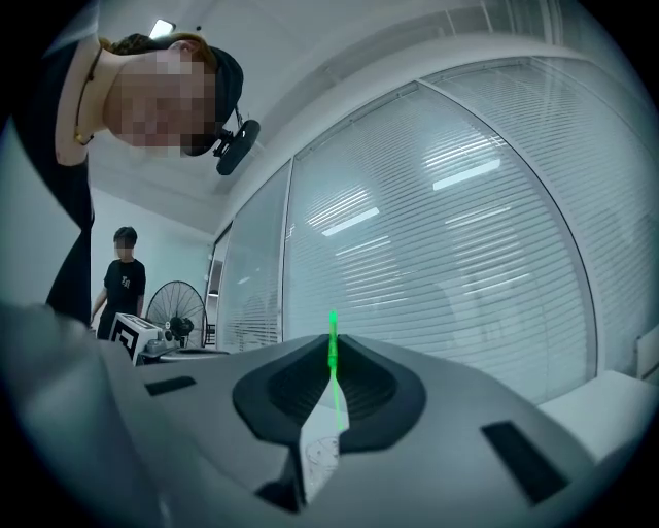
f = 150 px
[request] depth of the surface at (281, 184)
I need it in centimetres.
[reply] It's about 103.9 cm away.
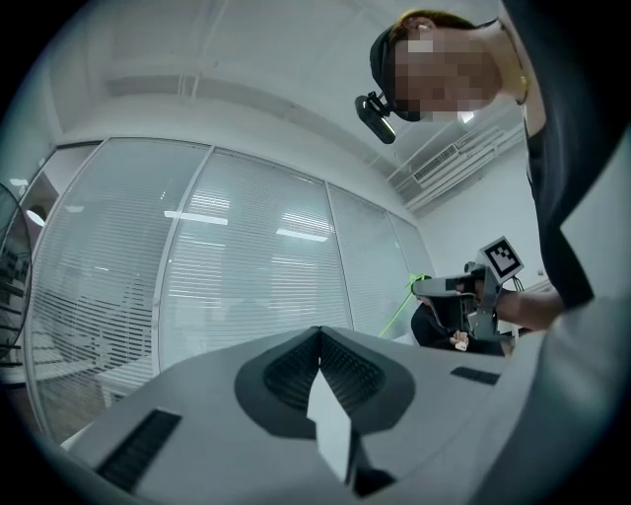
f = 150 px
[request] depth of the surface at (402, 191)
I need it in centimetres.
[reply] It's about 259.6 cm away.
